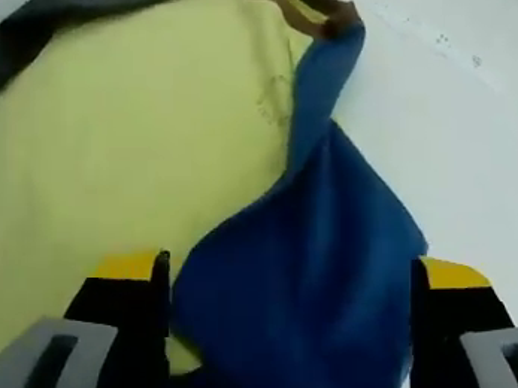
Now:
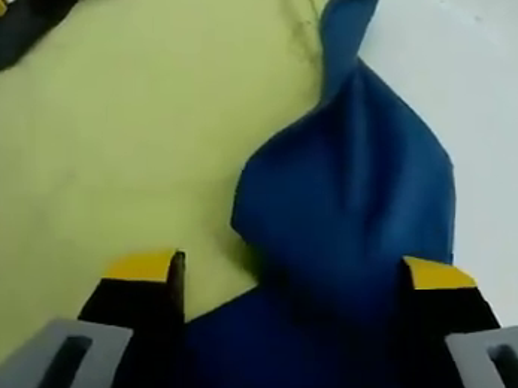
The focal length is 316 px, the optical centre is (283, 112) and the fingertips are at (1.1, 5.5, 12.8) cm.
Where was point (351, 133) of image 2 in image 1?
[311, 218]
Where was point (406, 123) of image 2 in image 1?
[377, 203]
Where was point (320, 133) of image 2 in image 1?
[278, 217]
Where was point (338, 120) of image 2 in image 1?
[299, 201]
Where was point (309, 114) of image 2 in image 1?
[269, 192]
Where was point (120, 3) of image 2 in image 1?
[95, 41]
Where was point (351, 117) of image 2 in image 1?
[314, 198]
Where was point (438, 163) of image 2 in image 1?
[408, 246]
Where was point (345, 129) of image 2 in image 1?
[306, 213]
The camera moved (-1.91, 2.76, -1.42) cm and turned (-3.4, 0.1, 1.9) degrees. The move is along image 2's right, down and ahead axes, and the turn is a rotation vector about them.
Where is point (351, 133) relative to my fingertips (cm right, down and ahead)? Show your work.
Match in image 1: (311, 218)
Lens distortion: small
Corrected for the turn = (311, 218) rotated by (3.4, -0.1, -1.9) degrees = (313, 197)
Shift in y = 197 - 133 = 64 px
Pixels from centre = 197 - 112 = 85 px
Depth = (focal length · move down - pixels from centre · move ahead) / shift = (316 · 2.76 - 85 · (-1.42)) / 64 = (872.16 - (-120.7)) / 64 = 992.86 / 64 = 15.5 cm
Right of the camera = (x - centre x) · depth / focal length = (351 - 283) · 15.5 / 316 = 3.3 cm
Down from the camera = (y - centre y) · depth / focal length = (133 - 112) · 15.5 / 316 = 1.0 cm
From the fingertips = (right, down, depth) - fingertips = (3.3, 1.0, 15.5) - (1.1, 5.5, 12.8) = (2.2, -4.5, 2.7) cm
Would the fingertips close on that exact spot? no
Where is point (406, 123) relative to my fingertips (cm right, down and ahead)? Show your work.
Match in image 1: (377, 203)
Lens distortion: too large to triangulate
Depth by eye ≈ 16.8 cm
Right of the camera ≈ 6.9 cm
Down from the camera ≈ 0.6 cm
From the fingertips = (right, down, depth) - fingertips = (6.9, 0.6, 16.8) - (1.1, 5.5, 12.8) = (5.8, -4.9, 4.0) cm
Would the fingertips close on that exact spot? no
